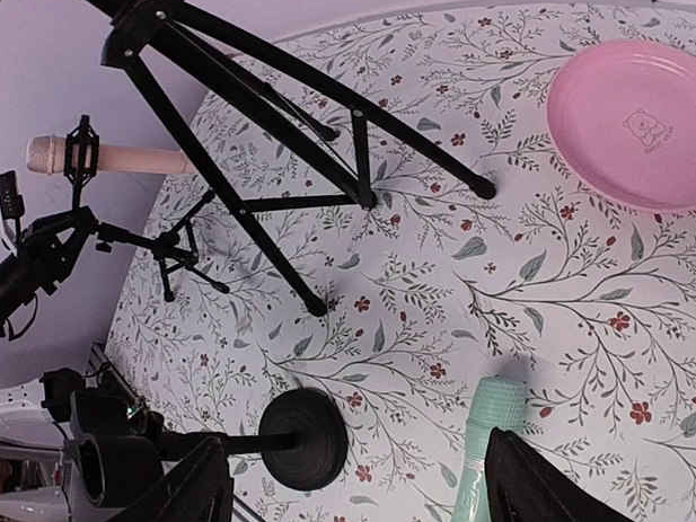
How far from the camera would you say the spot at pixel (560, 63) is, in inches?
about 13 in
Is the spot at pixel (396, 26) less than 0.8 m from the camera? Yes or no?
yes
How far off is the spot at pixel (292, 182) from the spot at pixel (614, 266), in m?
about 0.39 m
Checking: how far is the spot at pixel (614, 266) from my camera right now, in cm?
about 26 cm
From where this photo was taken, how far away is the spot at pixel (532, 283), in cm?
about 30 cm
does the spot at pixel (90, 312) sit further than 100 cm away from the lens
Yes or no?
no
